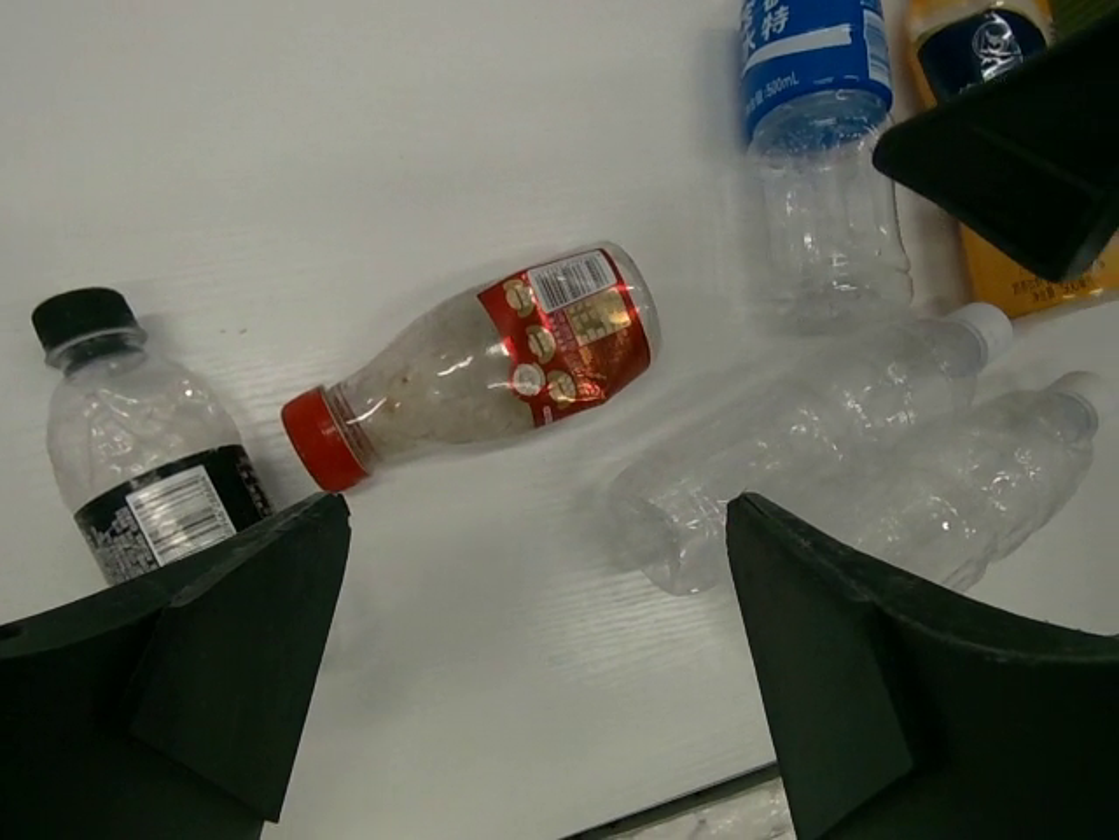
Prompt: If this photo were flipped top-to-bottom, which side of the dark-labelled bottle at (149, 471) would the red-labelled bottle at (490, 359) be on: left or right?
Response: right

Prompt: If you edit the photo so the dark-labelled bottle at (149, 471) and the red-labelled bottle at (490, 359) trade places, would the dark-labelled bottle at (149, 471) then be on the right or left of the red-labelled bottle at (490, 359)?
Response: right

